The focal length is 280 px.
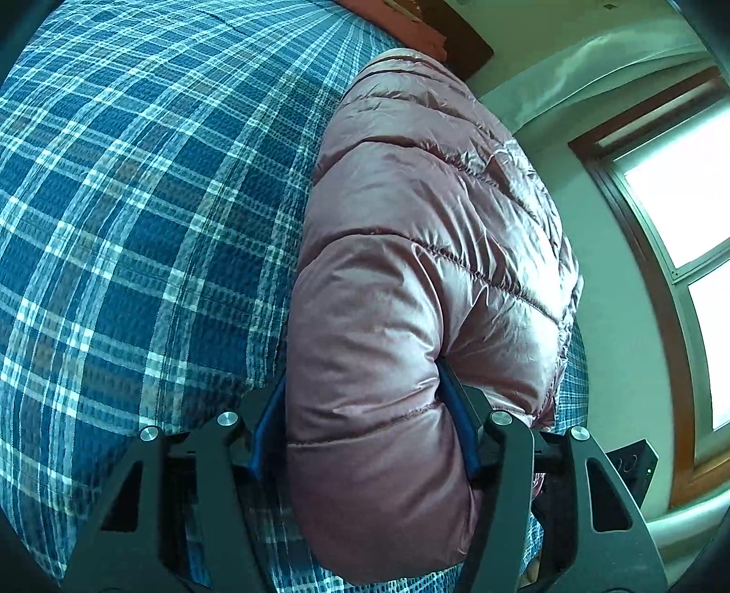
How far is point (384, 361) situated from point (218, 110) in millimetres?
177

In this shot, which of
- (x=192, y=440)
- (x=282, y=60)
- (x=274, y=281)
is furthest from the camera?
(x=282, y=60)

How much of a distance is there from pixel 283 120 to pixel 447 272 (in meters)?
0.161

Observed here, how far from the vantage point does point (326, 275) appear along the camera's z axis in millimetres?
100

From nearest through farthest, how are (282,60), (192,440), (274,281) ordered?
(192,440) < (274,281) < (282,60)

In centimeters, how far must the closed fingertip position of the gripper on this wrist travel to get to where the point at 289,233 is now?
8.0

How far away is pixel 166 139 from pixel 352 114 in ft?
0.373

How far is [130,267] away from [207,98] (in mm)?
127

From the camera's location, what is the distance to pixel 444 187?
11.5 cm

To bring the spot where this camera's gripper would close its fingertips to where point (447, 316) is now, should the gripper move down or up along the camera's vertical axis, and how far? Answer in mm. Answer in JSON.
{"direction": "up", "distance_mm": 28}

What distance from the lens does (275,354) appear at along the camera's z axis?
115 millimetres

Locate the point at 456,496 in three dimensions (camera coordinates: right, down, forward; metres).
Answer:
(0.028, 0.060, 0.069)

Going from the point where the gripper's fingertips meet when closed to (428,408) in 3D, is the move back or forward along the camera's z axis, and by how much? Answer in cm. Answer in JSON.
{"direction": "back", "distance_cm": 4.3}

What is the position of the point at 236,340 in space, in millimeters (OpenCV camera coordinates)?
(-52, 17, 105)

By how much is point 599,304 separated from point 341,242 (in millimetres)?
937

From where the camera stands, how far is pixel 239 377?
10.1 centimetres

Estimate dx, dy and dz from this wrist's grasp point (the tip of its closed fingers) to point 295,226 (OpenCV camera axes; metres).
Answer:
(-0.037, -0.073, 0.014)

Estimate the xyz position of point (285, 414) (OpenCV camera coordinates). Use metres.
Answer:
(-0.028, 0.040, 0.091)

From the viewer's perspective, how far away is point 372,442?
3.04 inches

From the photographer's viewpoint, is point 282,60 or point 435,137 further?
point 282,60

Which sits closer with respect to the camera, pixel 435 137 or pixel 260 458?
pixel 260 458

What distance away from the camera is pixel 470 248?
0.108 metres

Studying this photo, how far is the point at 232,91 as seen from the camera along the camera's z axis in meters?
0.145

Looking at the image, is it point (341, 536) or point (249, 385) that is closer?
point (341, 536)

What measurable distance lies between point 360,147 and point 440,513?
0.522 feet

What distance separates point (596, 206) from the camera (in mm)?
703

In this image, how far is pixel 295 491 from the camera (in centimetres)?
8.1
